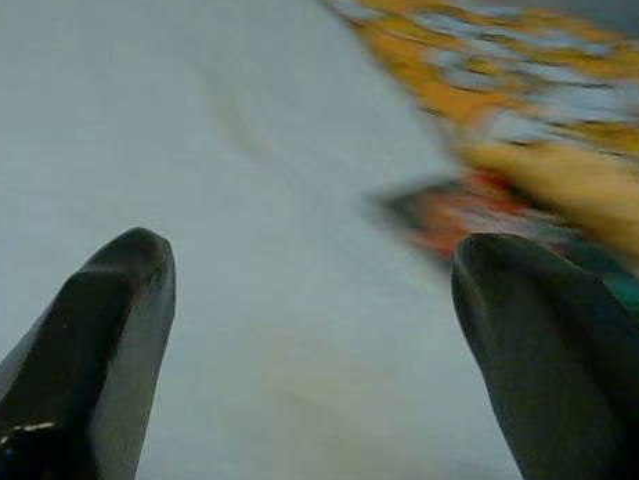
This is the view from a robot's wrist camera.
| farther object (the spot at pixel x=22, y=188 | the spot at pixel x=389, y=246) | The spot at pixel x=389, y=246 |
| camera depth of the spot at pixel x=60, y=107 | 44 cm |
| deeper object, the spot at pixel x=304, y=379 vs the spot at pixel x=444, y=54 | The spot at pixel x=444, y=54 |
| the spot at pixel x=389, y=246 to the spot at pixel x=22, y=188 dist | 25 cm |
| Distance (the spot at pixel x=304, y=379, the spot at pixel x=444, y=54) | 66 cm |
| depth reading for the spot at pixel x=621, y=244 | 46 cm |
| camera-to-spot at pixel x=346, y=31 distance | 85 cm |
